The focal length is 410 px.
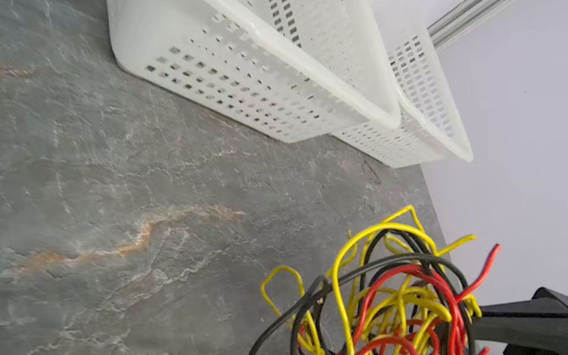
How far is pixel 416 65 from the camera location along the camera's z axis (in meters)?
0.680

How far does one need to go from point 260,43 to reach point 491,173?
64.9 cm

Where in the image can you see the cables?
[377,341]

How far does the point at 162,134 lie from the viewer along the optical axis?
298mm

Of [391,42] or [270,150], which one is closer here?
[270,150]

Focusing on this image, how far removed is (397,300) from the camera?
204 millimetres

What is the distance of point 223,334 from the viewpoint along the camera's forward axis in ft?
0.850

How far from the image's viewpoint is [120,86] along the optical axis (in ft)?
0.938

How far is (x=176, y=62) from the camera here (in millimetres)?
278

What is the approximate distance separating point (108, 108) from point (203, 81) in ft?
0.221

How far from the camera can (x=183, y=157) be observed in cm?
30.4

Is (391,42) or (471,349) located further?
(391,42)

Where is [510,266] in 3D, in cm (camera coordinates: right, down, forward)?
(38.3, 14.7, 70.5)

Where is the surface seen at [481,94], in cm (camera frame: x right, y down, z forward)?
(36.1, -13.5, 80.9)

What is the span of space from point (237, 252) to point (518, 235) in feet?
1.950

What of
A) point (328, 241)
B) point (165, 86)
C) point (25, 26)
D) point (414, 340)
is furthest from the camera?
point (328, 241)

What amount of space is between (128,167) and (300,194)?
188 millimetres

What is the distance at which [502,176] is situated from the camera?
2.460 feet
